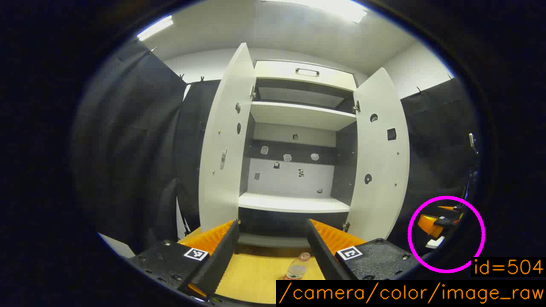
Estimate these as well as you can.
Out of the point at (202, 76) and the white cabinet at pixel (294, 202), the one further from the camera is the point at (202, 76).
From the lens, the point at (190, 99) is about 0.957 meters away.
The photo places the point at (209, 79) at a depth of 1.052 meters.
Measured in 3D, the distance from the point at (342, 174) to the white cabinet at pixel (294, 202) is 0.299 meters.
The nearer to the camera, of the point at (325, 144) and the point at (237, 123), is the point at (237, 123).
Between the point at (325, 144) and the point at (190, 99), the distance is 1.157 meters.
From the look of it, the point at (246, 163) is 0.667 meters from the camera.
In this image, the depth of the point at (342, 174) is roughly 0.633 meters.
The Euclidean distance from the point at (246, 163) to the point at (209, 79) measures 1.103 meters.
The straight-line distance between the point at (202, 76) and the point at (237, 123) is 1.204 meters.
